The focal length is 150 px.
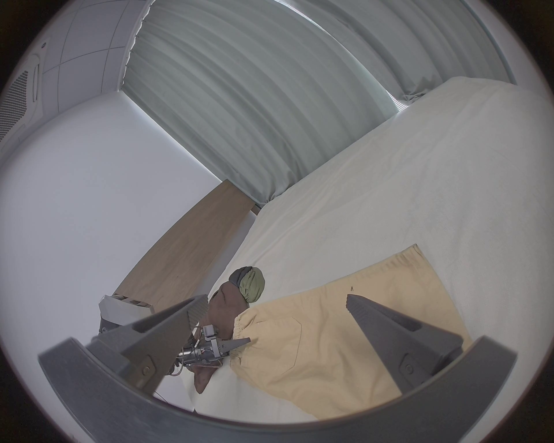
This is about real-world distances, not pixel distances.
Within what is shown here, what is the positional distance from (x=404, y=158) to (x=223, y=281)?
100.8 centimetres

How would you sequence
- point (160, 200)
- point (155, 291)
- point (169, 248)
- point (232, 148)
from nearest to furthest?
point (155, 291)
point (169, 248)
point (160, 200)
point (232, 148)

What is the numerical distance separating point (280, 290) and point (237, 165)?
4.030 ft

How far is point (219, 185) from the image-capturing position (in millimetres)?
1360

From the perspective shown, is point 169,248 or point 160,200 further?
point 160,200

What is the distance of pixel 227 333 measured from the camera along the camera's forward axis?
0.410 meters

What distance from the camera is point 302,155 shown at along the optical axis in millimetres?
1104

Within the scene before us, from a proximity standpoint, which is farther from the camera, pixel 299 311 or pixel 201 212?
pixel 201 212

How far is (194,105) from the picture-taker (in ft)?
3.298

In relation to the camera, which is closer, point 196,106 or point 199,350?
point 199,350

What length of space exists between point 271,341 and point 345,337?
16.2 centimetres

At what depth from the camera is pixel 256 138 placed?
1.107 metres

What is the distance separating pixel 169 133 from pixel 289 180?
1.346m

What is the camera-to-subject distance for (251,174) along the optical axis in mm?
1350

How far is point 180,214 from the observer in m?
1.068

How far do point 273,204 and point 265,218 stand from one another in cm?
21.2

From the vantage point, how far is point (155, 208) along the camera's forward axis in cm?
95.0

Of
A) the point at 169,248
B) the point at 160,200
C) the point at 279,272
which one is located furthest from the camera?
the point at 160,200

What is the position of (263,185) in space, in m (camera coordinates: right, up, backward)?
(-0.118, 0.341, -1.386)

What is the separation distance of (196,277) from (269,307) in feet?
2.545

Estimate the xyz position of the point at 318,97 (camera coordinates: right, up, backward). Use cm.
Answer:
(27.7, 82.2, -78.4)

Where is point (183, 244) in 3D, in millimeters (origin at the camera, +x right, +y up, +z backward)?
(-649, -157, -939)

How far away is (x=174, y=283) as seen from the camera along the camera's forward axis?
0.787m
